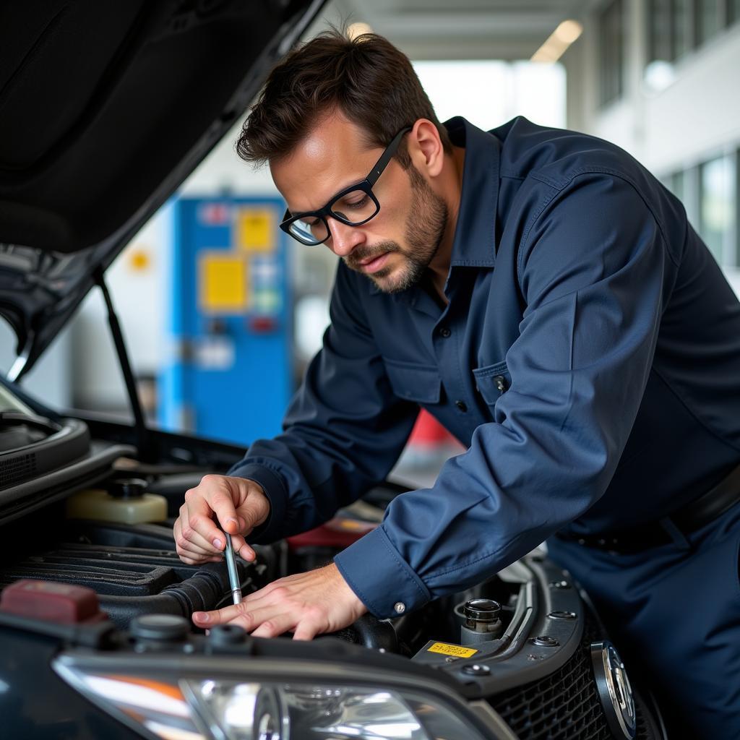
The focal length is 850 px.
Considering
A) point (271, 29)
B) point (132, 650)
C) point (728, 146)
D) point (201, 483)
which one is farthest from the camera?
point (728, 146)

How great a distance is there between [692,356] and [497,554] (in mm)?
590

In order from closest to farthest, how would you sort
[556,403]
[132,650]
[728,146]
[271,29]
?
[132,650] < [556,403] < [271,29] < [728,146]

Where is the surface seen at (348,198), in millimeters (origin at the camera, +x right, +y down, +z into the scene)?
(-32, -262, 1292)

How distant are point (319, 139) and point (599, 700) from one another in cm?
87

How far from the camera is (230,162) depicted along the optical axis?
10617mm

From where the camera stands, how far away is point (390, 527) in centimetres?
100

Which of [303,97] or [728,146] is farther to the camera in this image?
[728,146]

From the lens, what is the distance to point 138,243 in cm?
1013

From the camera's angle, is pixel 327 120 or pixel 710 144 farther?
pixel 710 144

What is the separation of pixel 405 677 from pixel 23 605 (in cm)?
35

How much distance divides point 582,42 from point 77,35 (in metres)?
11.0

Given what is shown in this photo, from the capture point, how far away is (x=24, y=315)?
6.04 feet

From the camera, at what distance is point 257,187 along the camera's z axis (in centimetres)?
998

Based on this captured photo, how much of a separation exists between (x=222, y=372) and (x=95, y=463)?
4.85 m

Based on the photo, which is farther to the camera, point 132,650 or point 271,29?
point 271,29

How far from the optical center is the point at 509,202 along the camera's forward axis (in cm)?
134

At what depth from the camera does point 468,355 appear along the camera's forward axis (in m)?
1.39

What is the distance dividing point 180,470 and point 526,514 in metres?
1.01

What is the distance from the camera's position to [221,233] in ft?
20.3

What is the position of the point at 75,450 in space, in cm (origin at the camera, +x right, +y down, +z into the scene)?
(-51, 14, 146)

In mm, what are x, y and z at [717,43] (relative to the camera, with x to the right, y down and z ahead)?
(2887, -2707, 7031)

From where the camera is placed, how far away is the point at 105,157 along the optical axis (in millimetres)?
1595
